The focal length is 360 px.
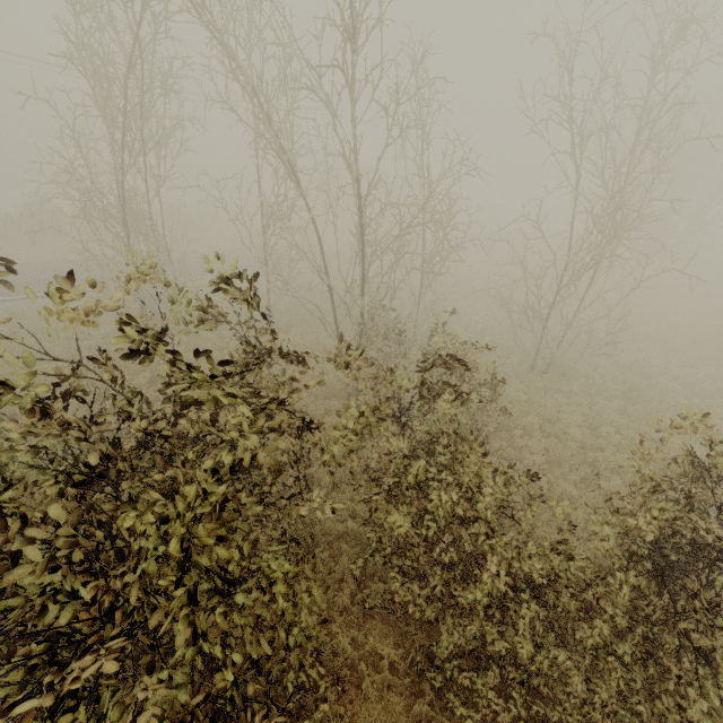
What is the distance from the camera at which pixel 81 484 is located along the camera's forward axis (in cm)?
262

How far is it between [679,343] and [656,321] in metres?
2.90

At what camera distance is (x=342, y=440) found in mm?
4160

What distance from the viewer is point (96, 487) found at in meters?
2.71

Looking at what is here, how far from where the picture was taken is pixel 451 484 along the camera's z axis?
4.68 meters

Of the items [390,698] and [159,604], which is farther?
[390,698]

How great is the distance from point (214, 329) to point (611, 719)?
6698 millimetres

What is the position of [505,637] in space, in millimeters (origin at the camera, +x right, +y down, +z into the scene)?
(1861, 3570, 4672)

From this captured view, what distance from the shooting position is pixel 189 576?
2174mm

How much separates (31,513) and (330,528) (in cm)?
597

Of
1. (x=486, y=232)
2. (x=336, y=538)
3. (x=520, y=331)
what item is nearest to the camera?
(x=336, y=538)

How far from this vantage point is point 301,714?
5410 millimetres

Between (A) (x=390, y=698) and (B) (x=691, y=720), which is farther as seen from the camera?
(A) (x=390, y=698)

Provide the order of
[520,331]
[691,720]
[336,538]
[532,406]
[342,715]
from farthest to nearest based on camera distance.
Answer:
[520,331], [532,406], [336,538], [342,715], [691,720]

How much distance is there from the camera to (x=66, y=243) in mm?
26891

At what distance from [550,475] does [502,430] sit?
7.22 ft

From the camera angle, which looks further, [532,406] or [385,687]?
[532,406]

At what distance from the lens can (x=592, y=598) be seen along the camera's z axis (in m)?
4.20

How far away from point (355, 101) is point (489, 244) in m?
33.2

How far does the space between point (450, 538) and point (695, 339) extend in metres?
20.8

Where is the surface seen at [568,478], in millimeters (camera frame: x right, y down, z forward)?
(5524, 3116, 9633)

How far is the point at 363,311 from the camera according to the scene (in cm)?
900
